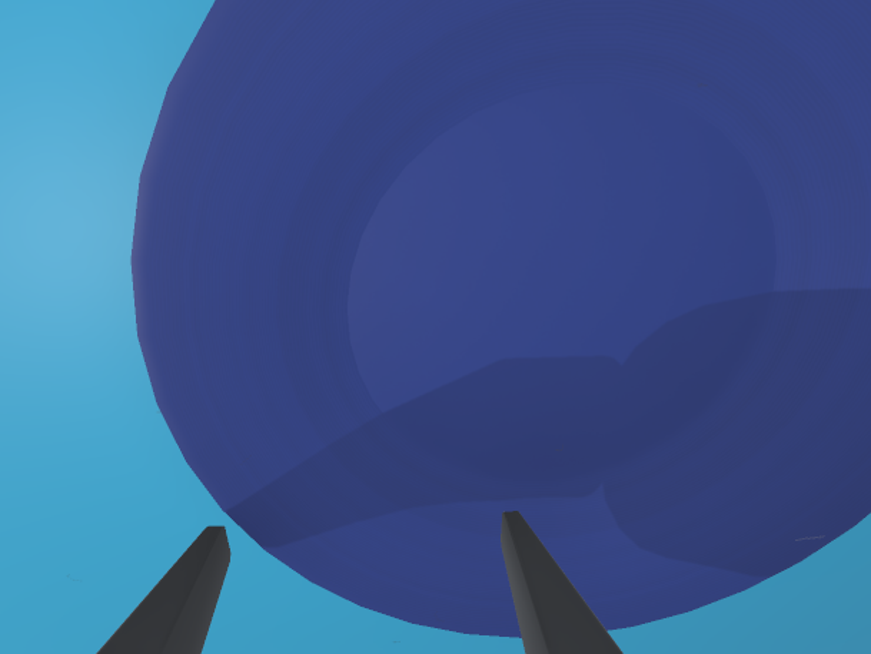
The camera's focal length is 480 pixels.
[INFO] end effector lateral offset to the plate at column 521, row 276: Right: 39 mm.
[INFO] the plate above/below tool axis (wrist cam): Up: 59 mm.
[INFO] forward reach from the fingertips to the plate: 21 mm.
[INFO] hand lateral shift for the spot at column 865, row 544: Right: 166 mm.
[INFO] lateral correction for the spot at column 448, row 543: Right: 22 mm.
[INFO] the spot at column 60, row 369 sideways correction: Left: 81 mm.
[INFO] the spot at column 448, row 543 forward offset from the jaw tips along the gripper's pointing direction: 13 mm.
